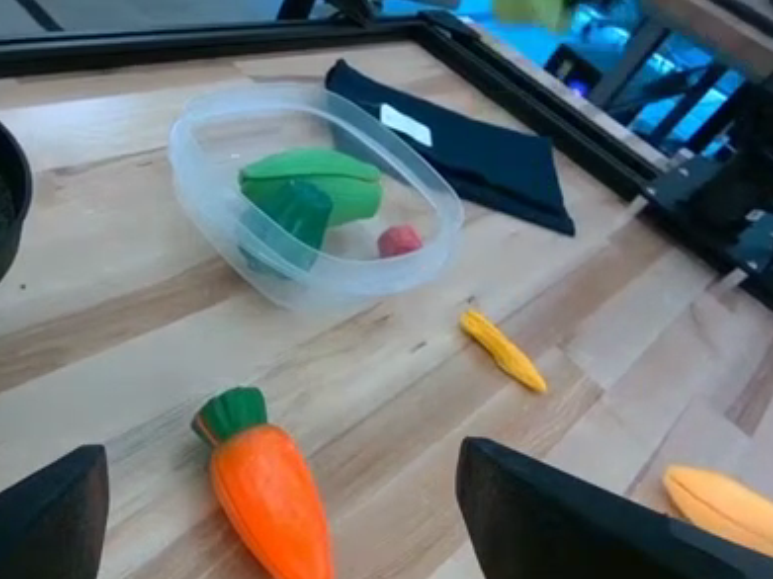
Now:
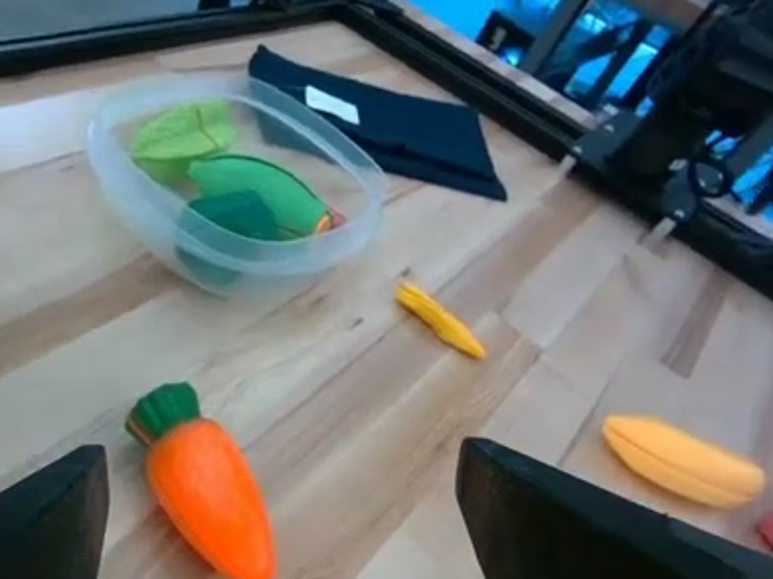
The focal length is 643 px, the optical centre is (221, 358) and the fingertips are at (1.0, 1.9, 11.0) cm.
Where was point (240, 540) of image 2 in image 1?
[299, 549]
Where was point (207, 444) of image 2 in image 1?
[273, 451]
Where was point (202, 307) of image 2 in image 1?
[267, 315]
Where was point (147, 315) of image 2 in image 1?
[214, 317]
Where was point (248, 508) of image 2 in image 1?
[309, 518]
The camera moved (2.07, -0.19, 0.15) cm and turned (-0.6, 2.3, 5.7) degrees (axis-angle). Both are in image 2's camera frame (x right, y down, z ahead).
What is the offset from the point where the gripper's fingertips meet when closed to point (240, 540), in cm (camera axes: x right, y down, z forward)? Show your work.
Match in image 1: (299, 549)
Lens distortion: small
Without the rotation = (299, 549) rotated by (0.6, -2.3, -5.7) degrees = (291, 534)
Shift in x = 291 − 240 = 51 px
Pixels from centre = 291 − 221 = 70 px
Depth = (focal length × move right − pixels from centre × move ahead) ÷ shift = (643 × 2.07 − 70 × 0.15) ÷ 51 = (1331.01 − 10.5) ÷ 51 = 1320.51 ÷ 51 = 25.9 cm
Right of the camera = (x − centre x) × depth ÷ focal length = (240 − 221) × 25.9 ÷ 643 = 0.8 cm
Down from the camera = (y − centre y) × depth ÷ focal length = (540 − 358) × 25.9 ÷ 643 = 7.3 cm
From the fingertips = (right, down, depth) − fingertips = (0.8, 7.3, 25.9) − (1.0, 1.9, 11.0) = (-0.2, 5.4, 14.9) cm
If I closed now, would that point be between the fingertips? no
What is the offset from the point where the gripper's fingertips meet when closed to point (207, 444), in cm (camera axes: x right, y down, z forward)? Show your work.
Match in image 1: (273, 451)
Lens distortion: small
Without the rotation = (273, 451) rotated by (0.6, -2.3, -5.7) degrees = (256, 440)
Shift in x = 256 − 207 = 49 px
Pixels from centre = 256 − 221 = 35 px
Depth = (focal length × move right − pixels from centre × move ahead) ÷ shift = (643 × 2.07 − 35 × 0.15) ÷ 49 = (1331.01 − 5.25) ÷ 49 = 1325.76 ÷ 49 = 27.1 cm
Right of the camera = (x − centre x) × depth ÷ focal length = (207 − 221) × 27.1 ÷ 643 = -0.6 cm
Down from the camera = (y − centre y) × depth ÷ focal length = (444 − 358) × 27.1 ÷ 643 = 3.6 cm
From the fingertips = (right, down, depth) − fingertips = (-0.6, 3.6, 27.1) − (1.0, 1.9, 11.0) = (-1.6, 1.7, 16.1) cm
If I closed now, would that point be between the fingertips? no
